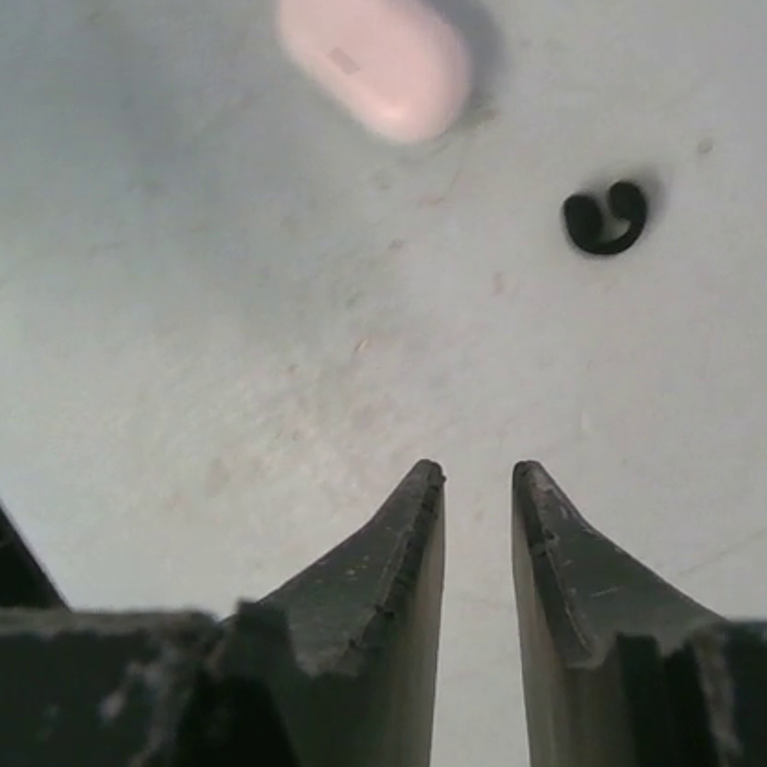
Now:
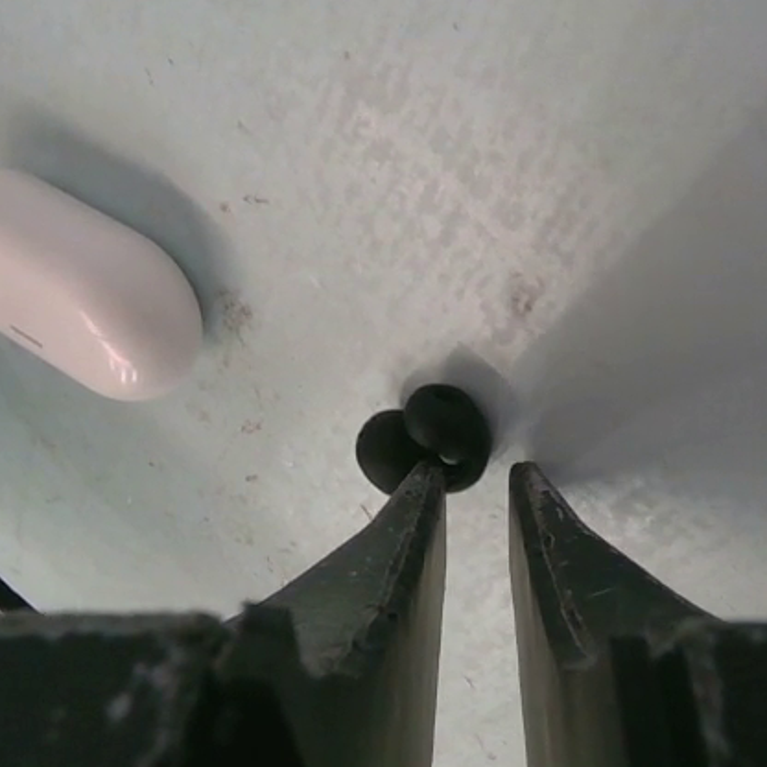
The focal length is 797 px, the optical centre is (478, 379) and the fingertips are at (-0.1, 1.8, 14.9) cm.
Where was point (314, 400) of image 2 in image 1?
[508, 186]
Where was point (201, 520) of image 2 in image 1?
[305, 280]
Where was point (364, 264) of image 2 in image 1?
[611, 101]
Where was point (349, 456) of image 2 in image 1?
[513, 232]
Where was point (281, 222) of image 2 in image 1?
[563, 60]
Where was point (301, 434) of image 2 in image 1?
[478, 211]
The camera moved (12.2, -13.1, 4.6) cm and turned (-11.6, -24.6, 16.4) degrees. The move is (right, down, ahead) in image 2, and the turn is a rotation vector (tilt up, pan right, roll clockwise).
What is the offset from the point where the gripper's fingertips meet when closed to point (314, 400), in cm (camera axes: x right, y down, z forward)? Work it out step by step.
In image 1: (508, 186)
Lens distortion: small
With the camera's turn undone = (508, 186) rotated by (11.6, 24.6, -16.4) degrees = (796, -83)
Disparity in y = -83 - 400 = -483 px
Pixels from centre = -83 - 379 = -462 px
Depth = (focal length * move down - pixels from centre * move ahead) / disparity = (797 * (-13.1) - (-462) * 4.6) / (-483) = (-10440.7 - (-2125.2)) / (-483) = -8315.5 / (-483) = 17.2 cm
Right of the camera = (x - centre x) * depth / focal length = (314 - 478) * 17.2 / 797 = -3.5 cm
Down from the camera = (y - centre y) * depth / focal length = (400 - 379) * 17.2 / 797 = 0.5 cm
Offset = (right, down, depth) - fingertips = (-3.5, 0.5, 17.2) - (-0.1, 1.8, 14.9) = (-3.4, -1.3, 2.3) cm
Would closing now pinch that exact spot? no
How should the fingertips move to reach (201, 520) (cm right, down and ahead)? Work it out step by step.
In image 1: (305, 280)
Lens distortion: small
With the camera's turn undone = (305, 280) rotated by (11.6, 24.6, -16.4) degrees = (603, 116)
Disparity in y = 116 - 520 = -404 px
Pixels from centre = 116 - 379 = -263 px
Depth = (focal length * move down - pixels from centre * move ahead) / disparity = (797 * (-13.1) - (-263) * 4.6) / (-404) = (-10440.7 - (-1209.8)) / (-404) = -9230.9 / (-404) = 22.8 cm
Right of the camera = (x - centre x) * depth / focal length = (201 - 478) * 22.8 / 797 = -7.9 cm
Down from the camera = (y - centre y) * depth / focal length = (520 - 379) * 22.8 / 797 = 4.0 cm
Offset = (right, down, depth) - fingertips = (-7.9, 4.0, 22.8) - (-0.1, 1.8, 14.9) = (-7.8, 2.2, 7.9) cm
Would closing now pinch that exact spot? no
